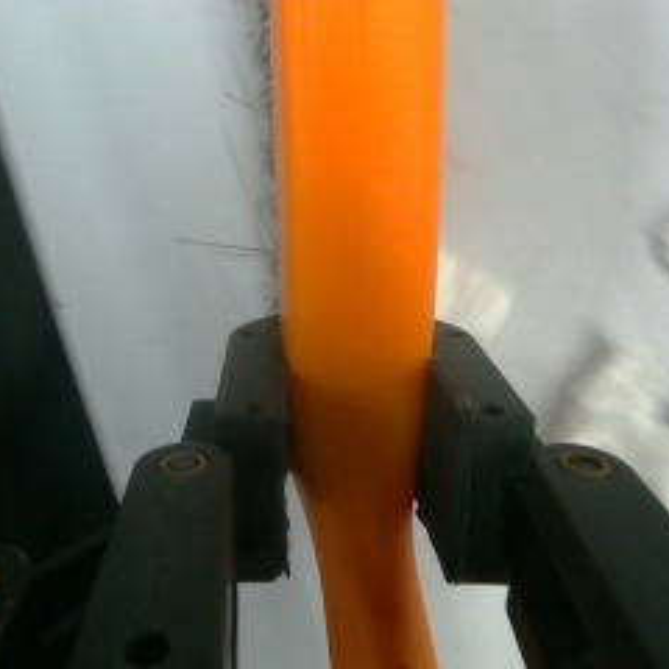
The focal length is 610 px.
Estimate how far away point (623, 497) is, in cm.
6.5
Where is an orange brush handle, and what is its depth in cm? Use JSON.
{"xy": [355, 48], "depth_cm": 7.7}
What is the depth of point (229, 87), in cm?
16.2
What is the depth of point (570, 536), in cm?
6.1
